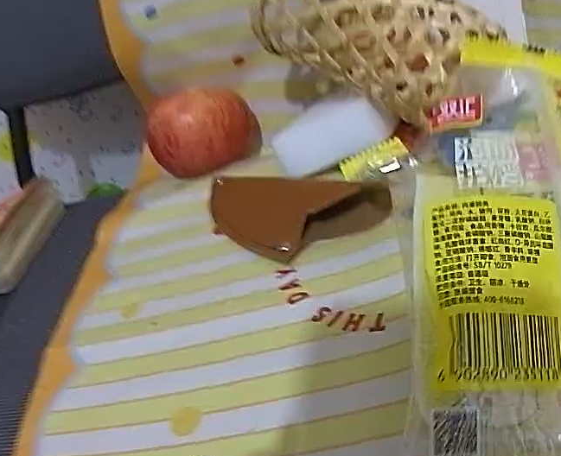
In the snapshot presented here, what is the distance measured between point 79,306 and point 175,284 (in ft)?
0.22

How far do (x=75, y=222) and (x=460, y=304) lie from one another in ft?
1.06

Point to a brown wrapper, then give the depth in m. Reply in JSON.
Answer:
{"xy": [276, 223], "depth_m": 0.288}

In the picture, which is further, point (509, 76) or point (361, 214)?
point (361, 214)

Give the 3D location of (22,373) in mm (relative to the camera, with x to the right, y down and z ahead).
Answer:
(-148, 71, 265)

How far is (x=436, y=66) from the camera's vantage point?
0.793 feet

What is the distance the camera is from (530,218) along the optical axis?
0.17m

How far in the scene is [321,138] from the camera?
0.32 metres

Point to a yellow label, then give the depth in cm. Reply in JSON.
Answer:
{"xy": [500, 318], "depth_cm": 15.1}

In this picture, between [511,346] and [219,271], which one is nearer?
[511,346]

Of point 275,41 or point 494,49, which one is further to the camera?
point 275,41

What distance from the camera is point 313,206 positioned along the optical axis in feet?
0.89

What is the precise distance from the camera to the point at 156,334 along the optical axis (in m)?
0.26

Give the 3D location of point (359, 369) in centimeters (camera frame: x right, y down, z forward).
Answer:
(3.0, 5.5, 20.1)

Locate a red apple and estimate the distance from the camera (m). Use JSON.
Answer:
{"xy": [202, 132], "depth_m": 0.379}

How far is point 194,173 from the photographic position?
396 mm

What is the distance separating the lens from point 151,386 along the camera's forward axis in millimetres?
230

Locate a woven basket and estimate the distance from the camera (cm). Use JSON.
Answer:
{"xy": [362, 15], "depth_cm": 26.0}

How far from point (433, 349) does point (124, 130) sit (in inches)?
19.86

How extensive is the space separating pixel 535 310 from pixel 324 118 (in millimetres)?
197

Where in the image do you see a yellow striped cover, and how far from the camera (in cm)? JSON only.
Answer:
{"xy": [258, 387], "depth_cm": 21.1}

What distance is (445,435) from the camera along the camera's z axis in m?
0.14
